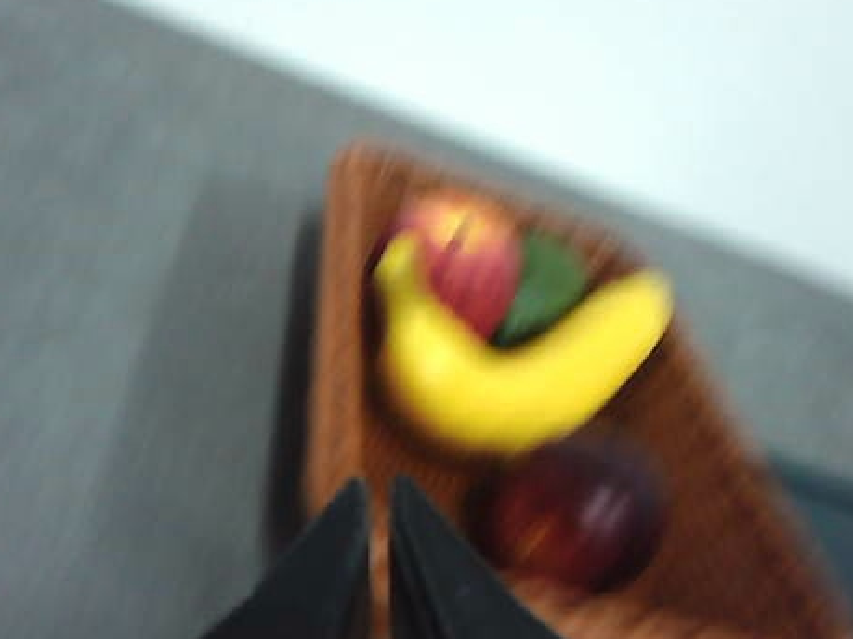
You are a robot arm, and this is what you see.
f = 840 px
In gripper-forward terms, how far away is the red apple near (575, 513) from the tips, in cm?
about 14.2 centimeters
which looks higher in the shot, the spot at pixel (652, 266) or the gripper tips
the spot at pixel (652, 266)
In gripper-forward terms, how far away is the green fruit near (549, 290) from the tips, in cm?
about 29.3 centimeters
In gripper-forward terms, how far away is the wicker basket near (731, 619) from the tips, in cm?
about 15.0 centimeters
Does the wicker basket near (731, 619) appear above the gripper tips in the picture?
no
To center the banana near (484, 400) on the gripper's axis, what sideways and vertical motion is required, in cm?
right 4.0 centimeters; down 8.3 centimeters
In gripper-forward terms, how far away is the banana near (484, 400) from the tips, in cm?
about 19.4 centimeters
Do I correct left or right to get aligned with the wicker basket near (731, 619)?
right
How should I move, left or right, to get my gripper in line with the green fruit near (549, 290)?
right
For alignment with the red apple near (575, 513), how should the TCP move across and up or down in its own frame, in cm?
right 6.6 centimeters; down 10.0 centimeters
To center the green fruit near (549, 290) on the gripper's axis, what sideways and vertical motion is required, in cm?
right 8.4 centimeters; down 7.3 centimeters
